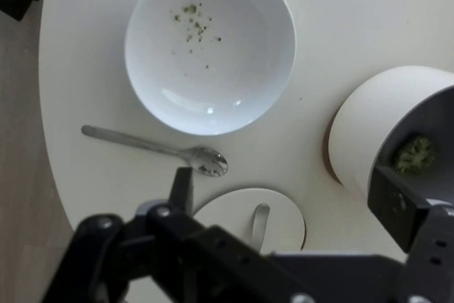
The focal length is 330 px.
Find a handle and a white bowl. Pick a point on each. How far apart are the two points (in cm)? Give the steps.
Handle: at (100, 133), depth ≈ 39.4 cm
White bowl: at (209, 78), depth ≈ 39.5 cm
Offset across the image ≈ 14.7 cm
Depth offset = 39.5 − 39.4 = 0.1 cm
Total distance = √(offset across the image² + depth offset²) = √(14.7² + 0.1²) = 14.7 cm
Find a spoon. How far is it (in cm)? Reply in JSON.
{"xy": [205, 160], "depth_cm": 42.9}
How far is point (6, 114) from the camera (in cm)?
101.2
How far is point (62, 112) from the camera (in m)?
0.38
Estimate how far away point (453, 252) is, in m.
0.09
